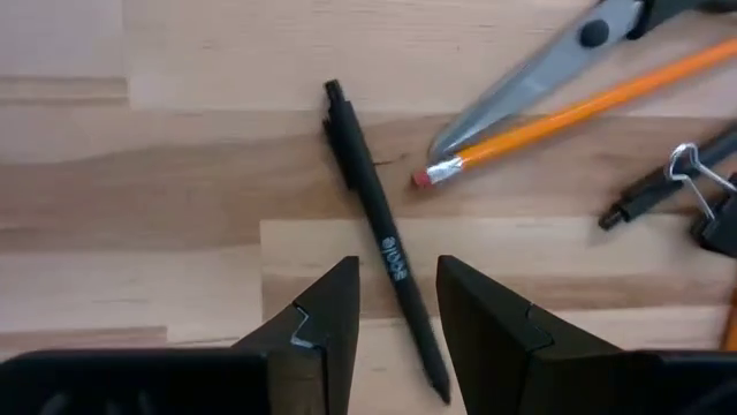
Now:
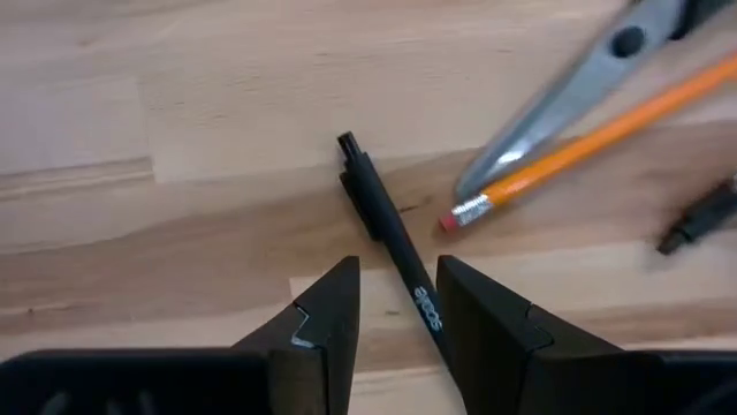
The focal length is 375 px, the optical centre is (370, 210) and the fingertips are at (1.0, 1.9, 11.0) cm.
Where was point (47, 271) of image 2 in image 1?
out of view
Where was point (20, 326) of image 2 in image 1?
out of view
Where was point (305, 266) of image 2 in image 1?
[278, 210]
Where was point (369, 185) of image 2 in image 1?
[349, 134]
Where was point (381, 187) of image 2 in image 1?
[361, 138]
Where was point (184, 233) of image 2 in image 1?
[155, 163]
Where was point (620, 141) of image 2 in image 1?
[577, 124]
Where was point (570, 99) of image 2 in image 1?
[538, 80]
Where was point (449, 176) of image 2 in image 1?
[425, 137]
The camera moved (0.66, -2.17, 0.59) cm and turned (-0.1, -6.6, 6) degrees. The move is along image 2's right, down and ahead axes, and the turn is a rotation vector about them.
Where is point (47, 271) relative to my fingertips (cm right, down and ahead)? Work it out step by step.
In image 1: out of view, so can't triangulate
Depth by eye ≈ 16.8 cm
Right of the camera ≈ -14.7 cm
Down from the camera ≈ 2.8 cm
Offset = (right, down, depth) − fingertips = (-14.7, 2.8, 16.8) − (1.0, 1.9, 11.0) = (-15.7, 0.9, 5.8) cm
If I closed now, would that point be between the fingertips? no
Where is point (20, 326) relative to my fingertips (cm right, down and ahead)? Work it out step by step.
In image 1: out of view, so can't triangulate
Depth by eye ≈ 17.2 cm
Right of the camera ≈ -16.3 cm
Down from the camera ≈ 5.4 cm
Offset = (right, down, depth) − fingertips = (-16.3, 5.4, 17.2) − (1.0, 1.9, 11.0) = (-17.3, 3.5, 6.2) cm
If I closed now, would that point be between the fingertips? no
